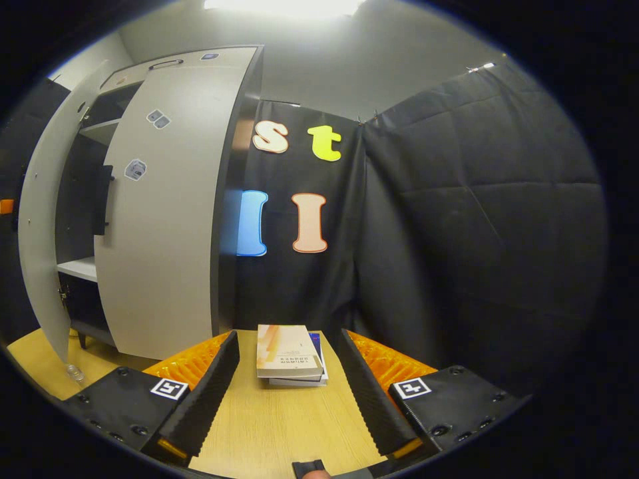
- pixel of the cabinet: x=174, y=199
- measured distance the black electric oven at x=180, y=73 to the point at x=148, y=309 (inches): Not in this picture.
- the point at x=401, y=114 vs the books at x=287, y=352 closest: books at x=287, y=352
- camera range to the point at x=324, y=177 (inches): 41.7
